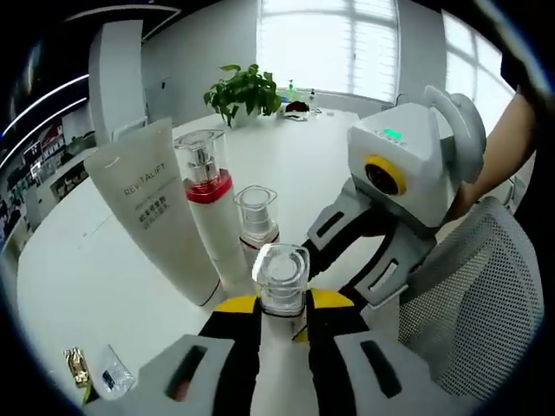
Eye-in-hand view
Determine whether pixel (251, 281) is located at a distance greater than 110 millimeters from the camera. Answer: Yes
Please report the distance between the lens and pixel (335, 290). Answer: 198 millimeters
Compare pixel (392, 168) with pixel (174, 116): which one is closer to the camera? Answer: Pixel (392, 168)
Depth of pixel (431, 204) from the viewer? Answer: 67 millimeters
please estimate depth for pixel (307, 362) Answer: 131 millimeters
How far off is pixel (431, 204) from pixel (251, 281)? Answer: 203 millimeters
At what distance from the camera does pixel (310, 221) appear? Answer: 300 millimeters
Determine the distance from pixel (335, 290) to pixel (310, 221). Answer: 128 millimeters
